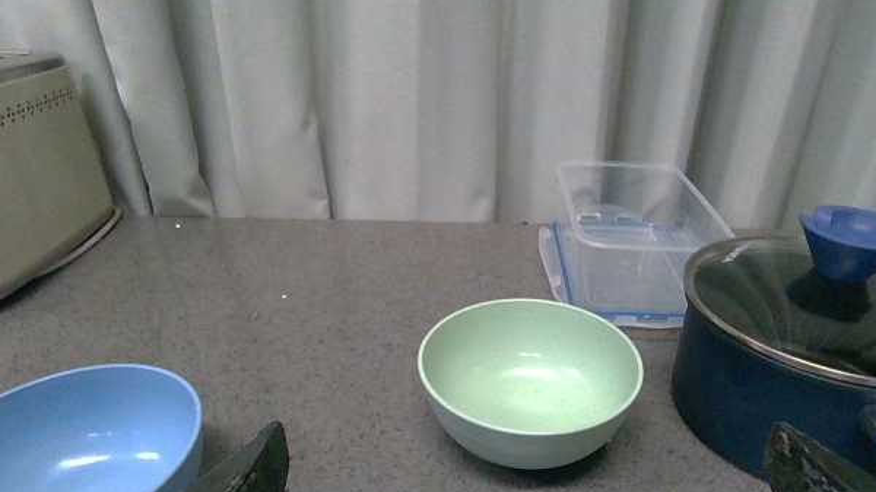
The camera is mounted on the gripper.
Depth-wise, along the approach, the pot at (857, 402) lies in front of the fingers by 15.6 cm.
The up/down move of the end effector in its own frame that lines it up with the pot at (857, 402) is 12.1 cm down.
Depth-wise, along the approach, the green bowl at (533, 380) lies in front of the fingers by 25.9 cm.
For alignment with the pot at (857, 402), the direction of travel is right.
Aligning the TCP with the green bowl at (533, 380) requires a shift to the right.
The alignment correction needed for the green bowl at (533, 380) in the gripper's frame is 3.8 cm right and 18.5 cm down.
